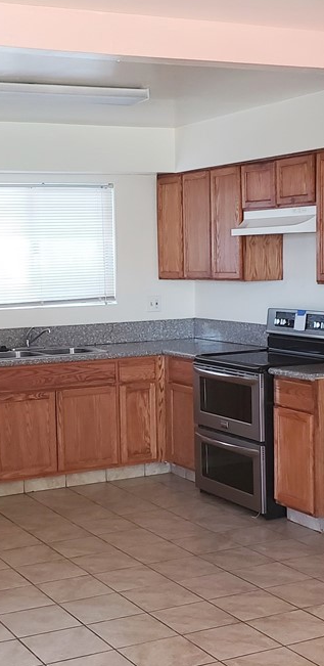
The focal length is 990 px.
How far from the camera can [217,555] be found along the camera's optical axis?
497 cm

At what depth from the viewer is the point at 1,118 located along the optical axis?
6.23m

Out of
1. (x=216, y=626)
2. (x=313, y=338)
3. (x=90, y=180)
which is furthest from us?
(x=90, y=180)

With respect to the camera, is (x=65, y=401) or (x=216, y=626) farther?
(x=65, y=401)

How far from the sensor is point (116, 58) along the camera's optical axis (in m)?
3.53

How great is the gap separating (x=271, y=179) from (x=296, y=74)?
4.54 feet

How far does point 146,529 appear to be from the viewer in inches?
214

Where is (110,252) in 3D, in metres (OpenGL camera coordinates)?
(-0.37, 0.58, -7.17)

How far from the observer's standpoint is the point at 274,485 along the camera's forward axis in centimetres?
555

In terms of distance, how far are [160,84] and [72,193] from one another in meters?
1.93

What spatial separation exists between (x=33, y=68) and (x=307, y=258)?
7.42ft

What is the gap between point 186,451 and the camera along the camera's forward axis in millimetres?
6495

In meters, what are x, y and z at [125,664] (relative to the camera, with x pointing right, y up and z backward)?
(-0.14, -1.23, -3.70)

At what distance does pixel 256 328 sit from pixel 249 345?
125 millimetres

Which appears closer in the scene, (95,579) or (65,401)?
(95,579)

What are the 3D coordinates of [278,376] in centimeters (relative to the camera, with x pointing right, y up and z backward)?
(63, -24, -544)

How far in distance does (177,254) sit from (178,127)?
0.88 meters

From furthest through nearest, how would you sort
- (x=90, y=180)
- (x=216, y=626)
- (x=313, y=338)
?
(x=90, y=180), (x=313, y=338), (x=216, y=626)

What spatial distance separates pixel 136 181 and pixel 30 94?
7.28 ft

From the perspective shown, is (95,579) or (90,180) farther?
(90,180)

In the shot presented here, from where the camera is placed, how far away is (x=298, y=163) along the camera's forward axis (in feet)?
18.8

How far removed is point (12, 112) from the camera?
597cm

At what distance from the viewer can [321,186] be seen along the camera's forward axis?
5530mm
